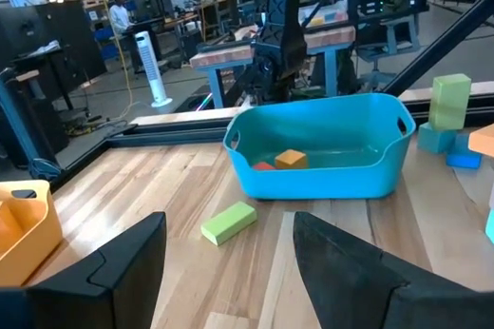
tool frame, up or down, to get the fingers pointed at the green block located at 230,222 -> down
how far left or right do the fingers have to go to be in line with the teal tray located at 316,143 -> 153 mm right
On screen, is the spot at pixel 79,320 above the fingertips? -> no
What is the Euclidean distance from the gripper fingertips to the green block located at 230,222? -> 243 mm
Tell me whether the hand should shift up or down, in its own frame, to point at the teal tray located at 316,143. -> down
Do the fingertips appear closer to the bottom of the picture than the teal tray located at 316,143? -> yes
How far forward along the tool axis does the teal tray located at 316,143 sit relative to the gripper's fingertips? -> 346 mm
